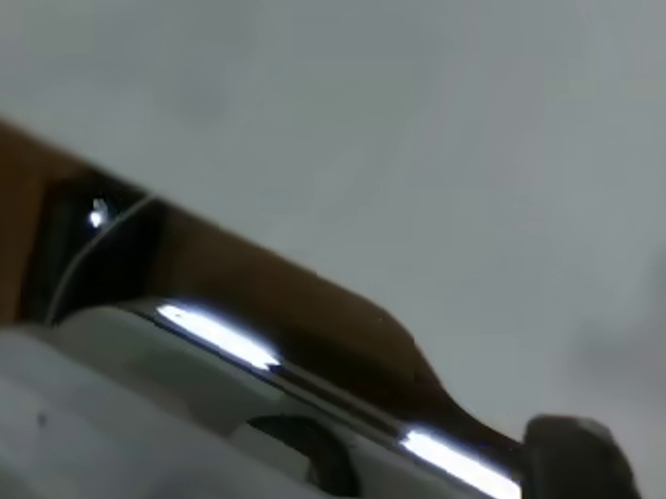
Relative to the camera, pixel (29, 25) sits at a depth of 56 centimeters.
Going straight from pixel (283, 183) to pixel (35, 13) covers 14 centimeters.
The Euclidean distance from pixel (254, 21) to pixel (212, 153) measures 6 centimeters.
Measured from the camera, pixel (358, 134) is 53 centimeters away.
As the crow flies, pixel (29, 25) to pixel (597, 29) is 25 centimeters.
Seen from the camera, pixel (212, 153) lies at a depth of 55 centimeters.
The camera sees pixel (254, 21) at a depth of 54 centimeters.
